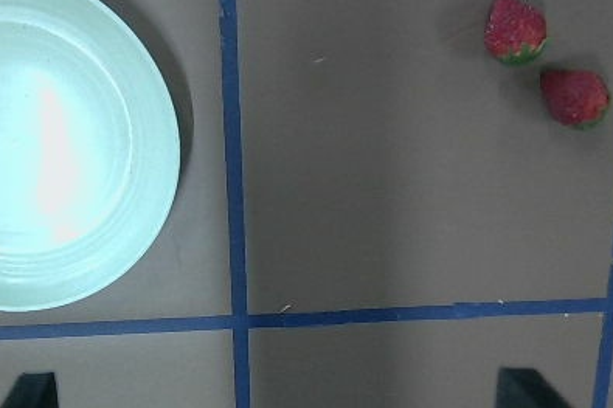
Would the centre of the photo get closer to the strawberry at (516, 25) if the strawberry at (516, 25) were nudged slightly rightward?
no
If the plate at (2, 137) were pushed directly toward the centre of the photo, which way would it move in the image, right or left?
right
Measuring the gap starting at the gripper and ending at the strawberry at (516, 25), which direction would the ruler point, from the camera's view, right or left?
right
